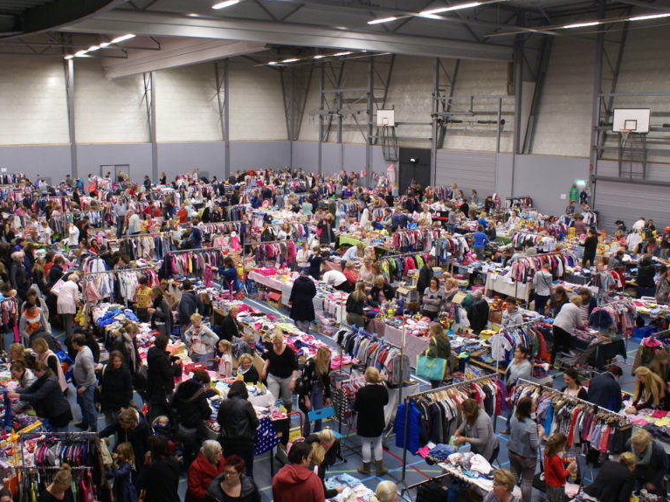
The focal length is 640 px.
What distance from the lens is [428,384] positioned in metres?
10.4

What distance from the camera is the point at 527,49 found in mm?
24290

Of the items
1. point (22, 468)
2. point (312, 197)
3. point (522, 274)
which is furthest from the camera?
point (312, 197)

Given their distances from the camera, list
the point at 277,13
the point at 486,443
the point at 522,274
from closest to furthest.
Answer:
the point at 486,443
the point at 522,274
the point at 277,13

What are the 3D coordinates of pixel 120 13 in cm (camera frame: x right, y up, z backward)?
(-493, 545, -1445)

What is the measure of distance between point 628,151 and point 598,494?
1803cm

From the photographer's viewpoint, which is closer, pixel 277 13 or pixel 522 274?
pixel 522 274

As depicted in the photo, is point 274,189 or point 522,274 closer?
point 522,274

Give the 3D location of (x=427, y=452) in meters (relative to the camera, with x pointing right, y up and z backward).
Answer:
(1.04, -2.28, -7.40)

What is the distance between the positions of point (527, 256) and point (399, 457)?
272 inches

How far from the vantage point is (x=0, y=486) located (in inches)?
245

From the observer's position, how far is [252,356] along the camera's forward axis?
9.04 meters

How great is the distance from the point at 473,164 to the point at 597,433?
20684 mm

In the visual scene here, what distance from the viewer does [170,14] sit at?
1528cm

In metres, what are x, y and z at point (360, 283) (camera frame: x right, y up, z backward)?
(0.42, -0.54, -10.85)

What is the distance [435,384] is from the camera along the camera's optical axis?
32.0ft

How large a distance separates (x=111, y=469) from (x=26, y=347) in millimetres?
4253

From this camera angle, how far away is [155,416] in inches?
310

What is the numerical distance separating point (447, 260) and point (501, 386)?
25.4 feet

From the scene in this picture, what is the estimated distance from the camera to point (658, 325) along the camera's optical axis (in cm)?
1247

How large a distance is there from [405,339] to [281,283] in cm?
380

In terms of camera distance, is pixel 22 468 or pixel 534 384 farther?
pixel 534 384

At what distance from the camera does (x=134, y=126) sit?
32.9 m
